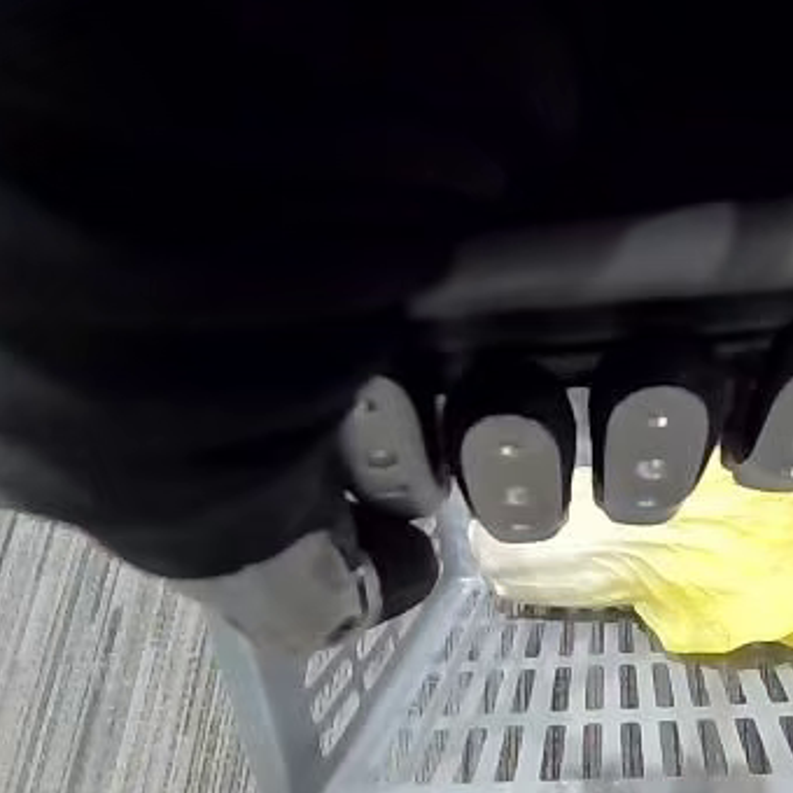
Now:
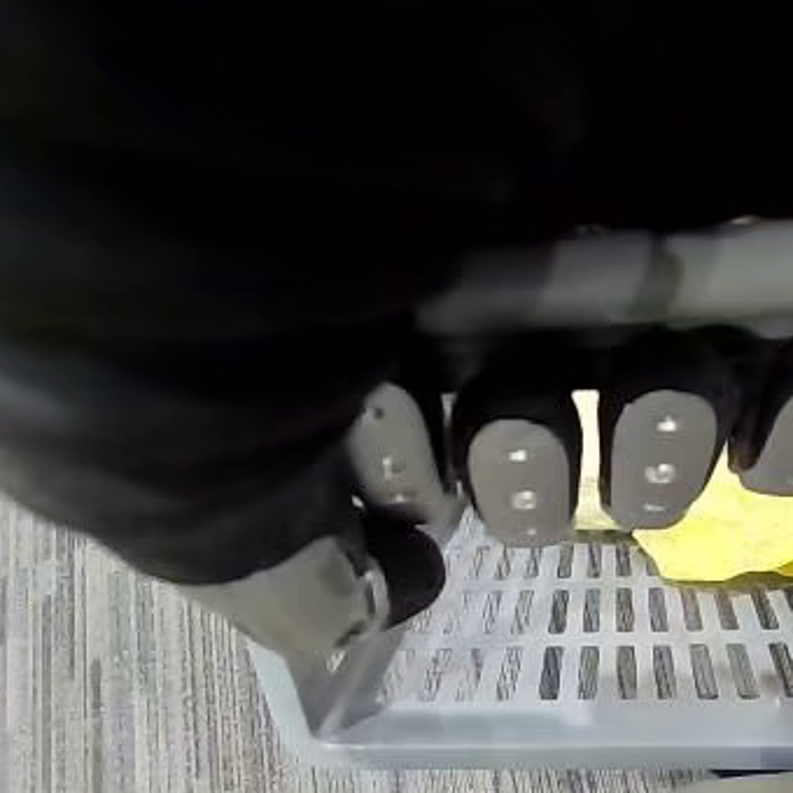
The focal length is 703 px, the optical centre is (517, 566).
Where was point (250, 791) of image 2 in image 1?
[229, 758]
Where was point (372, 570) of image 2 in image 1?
on the gripper
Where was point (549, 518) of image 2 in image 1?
on the gripper
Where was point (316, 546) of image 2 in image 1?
on the gripper
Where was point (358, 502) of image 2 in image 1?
on the gripper
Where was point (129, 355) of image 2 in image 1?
on the gripper
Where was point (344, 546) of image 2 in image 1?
on the gripper
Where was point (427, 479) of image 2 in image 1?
on the gripper
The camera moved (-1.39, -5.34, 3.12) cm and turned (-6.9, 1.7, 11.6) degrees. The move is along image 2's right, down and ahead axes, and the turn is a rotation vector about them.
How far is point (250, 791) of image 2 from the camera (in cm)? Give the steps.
Same point in image 1: (229, 758)
Lens distortion: small
Corrected for the turn = (229, 758) rotated by (6.9, -1.7, -11.6) degrees = (249, 726)
Disparity in y = 726 - 791 = -65 px
Pixels from centre = 726 - 566 = 160 px
Depth = (focal length * move down - pixels from centre * move ahead) / disparity = (703 * (-5.34) - 160 * 3.12) / (-65) = (-3754.02 - 499.2) / (-65) = -4253.22 / (-65) = 65.4 cm
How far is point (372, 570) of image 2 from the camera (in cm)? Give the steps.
Same point in image 1: it moves with the camera, so can't triangulate
Estimated depth: about 9.7 cm
